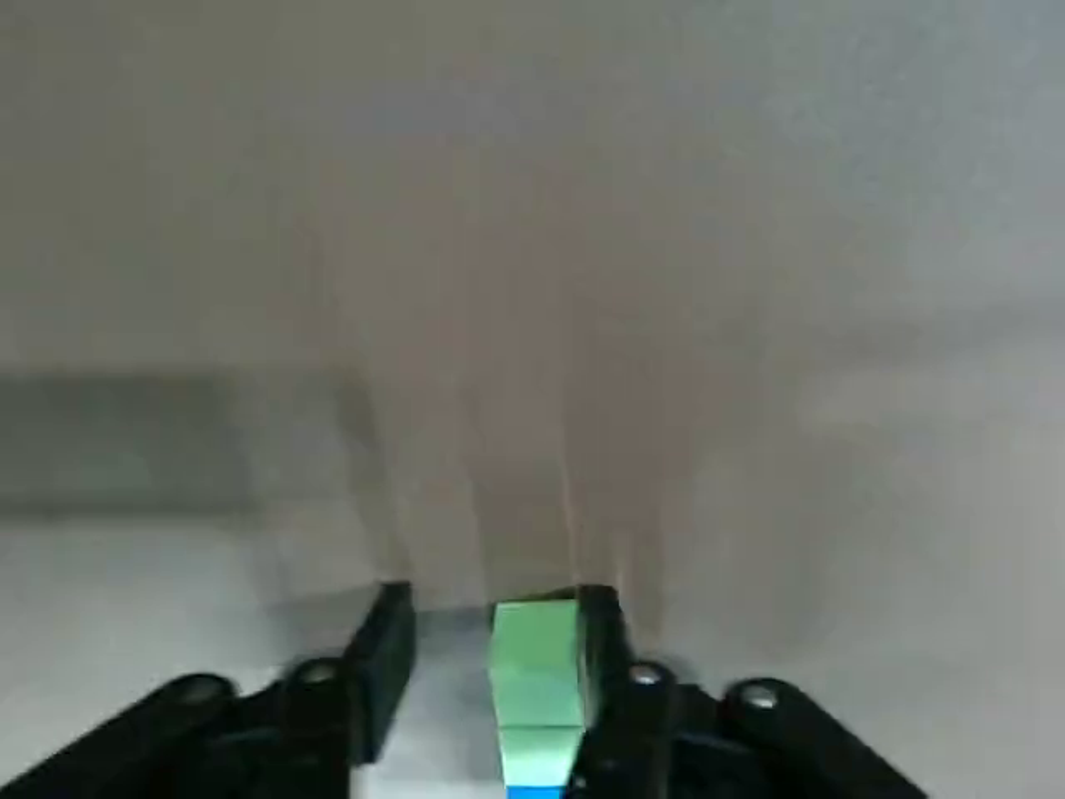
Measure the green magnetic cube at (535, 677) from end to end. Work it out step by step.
True size: about 2.6 cm
Opposite edges: (532, 603), (538, 726)
Apparent size = sqrt((538 - 532)^2 + (726 - 603)^2) = 123 px
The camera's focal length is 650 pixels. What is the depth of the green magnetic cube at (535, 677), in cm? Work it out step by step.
Depth = focal length * true size / apparent size = 650 * 2.6 / 123 = 13.7 cm
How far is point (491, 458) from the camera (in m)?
0.139
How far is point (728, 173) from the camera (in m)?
0.115
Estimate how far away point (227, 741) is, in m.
0.098
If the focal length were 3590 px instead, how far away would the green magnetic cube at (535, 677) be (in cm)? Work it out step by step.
Depth = focal length * true size / apparent size = 3590 * 2.6 / 123 = 75.9 cm
